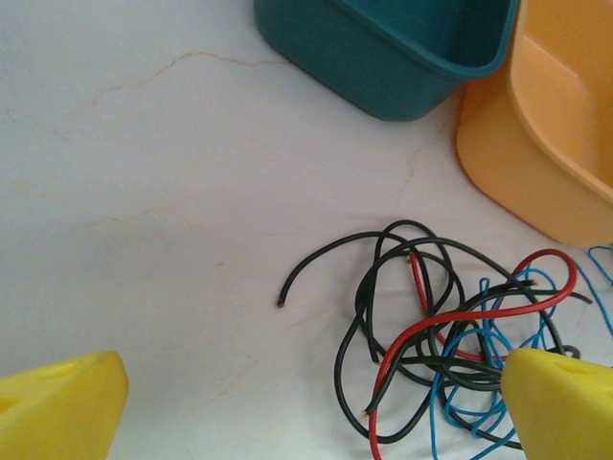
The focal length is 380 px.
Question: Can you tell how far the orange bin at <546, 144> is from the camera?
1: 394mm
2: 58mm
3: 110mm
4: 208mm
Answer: 4

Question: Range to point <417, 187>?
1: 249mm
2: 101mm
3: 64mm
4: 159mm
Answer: 1

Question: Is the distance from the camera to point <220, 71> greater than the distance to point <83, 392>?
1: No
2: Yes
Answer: 2

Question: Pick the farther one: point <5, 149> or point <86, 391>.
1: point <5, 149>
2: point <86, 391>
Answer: 1

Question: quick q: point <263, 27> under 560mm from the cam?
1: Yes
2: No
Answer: 1

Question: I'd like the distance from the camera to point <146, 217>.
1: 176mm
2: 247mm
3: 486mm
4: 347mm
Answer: 1

